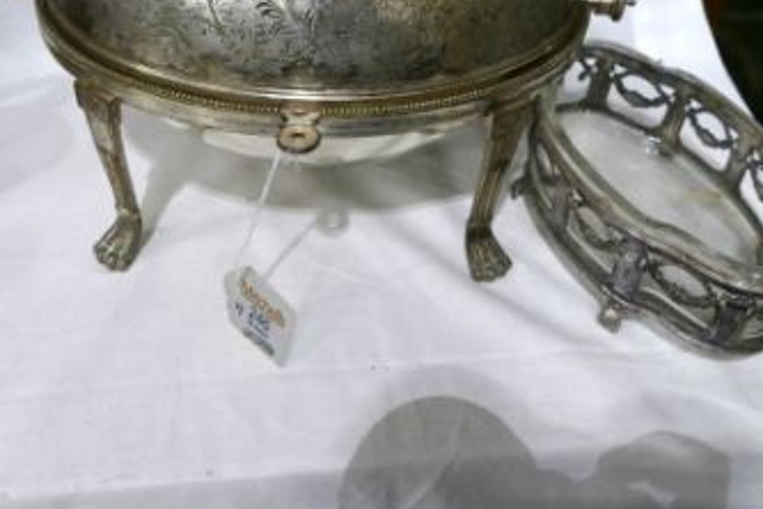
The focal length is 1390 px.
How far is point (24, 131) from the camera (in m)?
0.926
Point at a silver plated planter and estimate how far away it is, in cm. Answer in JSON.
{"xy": [672, 202], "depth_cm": 89.9}
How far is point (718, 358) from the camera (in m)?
0.799
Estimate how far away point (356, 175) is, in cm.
91.2
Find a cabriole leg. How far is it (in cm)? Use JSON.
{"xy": [118, 177], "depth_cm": 79.4}
